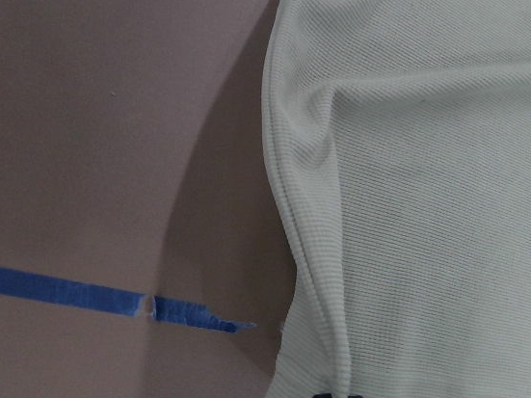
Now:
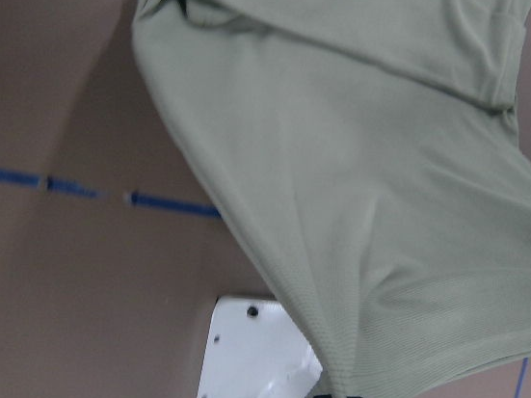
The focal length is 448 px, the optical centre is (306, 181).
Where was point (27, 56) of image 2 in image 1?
[143, 67]
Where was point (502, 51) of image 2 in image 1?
out of view
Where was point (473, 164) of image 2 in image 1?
out of view
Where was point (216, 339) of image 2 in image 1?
out of view
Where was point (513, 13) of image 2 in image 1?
out of view
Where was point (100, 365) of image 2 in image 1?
out of view
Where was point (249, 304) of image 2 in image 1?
out of view
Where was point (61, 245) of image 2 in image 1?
out of view
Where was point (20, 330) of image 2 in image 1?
out of view
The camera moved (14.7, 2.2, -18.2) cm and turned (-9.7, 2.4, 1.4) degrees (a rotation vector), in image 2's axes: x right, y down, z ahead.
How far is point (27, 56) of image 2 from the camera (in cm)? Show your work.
Match in image 1: (143, 67)
Lens distortion: small
Without the rotation = (143, 67) rotated by (9.7, -2.4, -1.4) degrees = (107, -16)
Shift in x = 107 - 27 = 80 px
Pixels from centre = 107 - 306 = -199 px
Depth = (focal length * move right - pixels from centre * move ahead) / shift = (448 * 14.7 - (-199) * (-18.2)) / 80 = (6585.6 - 3621.8) / 80 = 2963.8 / 80 = 37.0 cm
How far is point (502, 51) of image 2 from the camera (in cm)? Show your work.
Match in image 1: out of view, so can't triangulate
Estimated depth: about 61.0 cm
